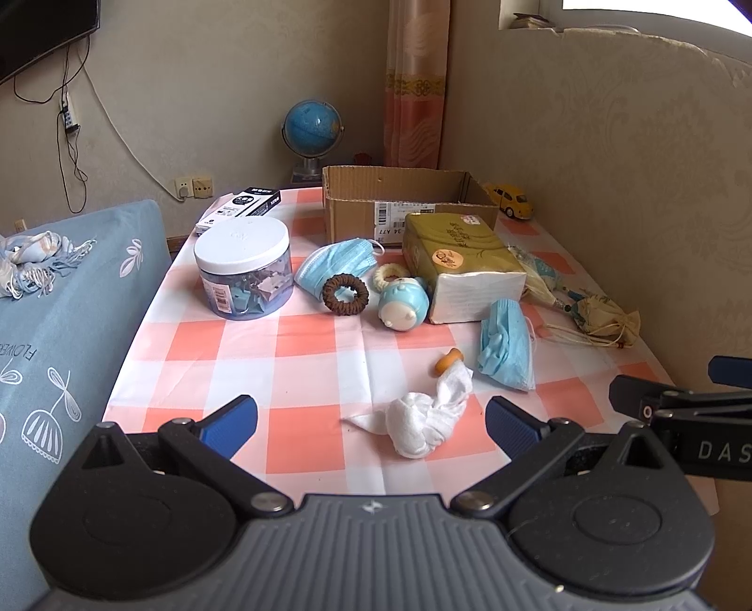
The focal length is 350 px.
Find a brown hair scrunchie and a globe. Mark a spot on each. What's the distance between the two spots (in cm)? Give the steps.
Brown hair scrunchie: pixel (343, 308), depth ≈ 33.7 cm
Globe: pixel (311, 128), depth ≈ 105.1 cm
Offset across the image ≈ 65.1 cm
Depth offset = 105.1 − 33.7 = 71.4 cm
Total distance = √(offset across the image² + depth offset²) = √(65.1² + 71.4²) = 96.6 cm
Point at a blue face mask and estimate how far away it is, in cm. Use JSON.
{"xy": [505, 357], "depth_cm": 26.8}
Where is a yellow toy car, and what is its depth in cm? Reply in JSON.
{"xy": [510, 198], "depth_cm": 55.2}
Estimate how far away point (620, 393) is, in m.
0.14
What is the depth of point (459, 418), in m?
0.26
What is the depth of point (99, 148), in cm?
103.3
